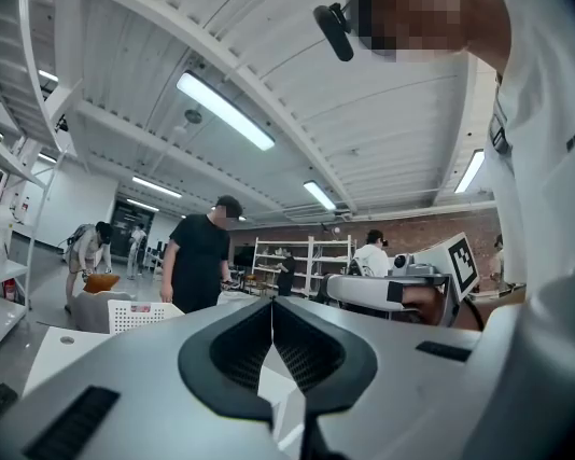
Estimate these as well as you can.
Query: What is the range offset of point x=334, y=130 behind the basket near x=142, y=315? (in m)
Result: That's about 1.48 meters.
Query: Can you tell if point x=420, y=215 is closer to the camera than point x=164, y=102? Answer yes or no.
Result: no
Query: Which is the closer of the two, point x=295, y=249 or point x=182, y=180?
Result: Point x=182, y=180.
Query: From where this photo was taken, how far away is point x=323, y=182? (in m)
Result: That's 3.36 meters.
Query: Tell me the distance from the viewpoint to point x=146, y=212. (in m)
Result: Point x=146, y=212 sits about 4.46 meters away.
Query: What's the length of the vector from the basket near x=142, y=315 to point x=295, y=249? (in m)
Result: approx 4.56 meters
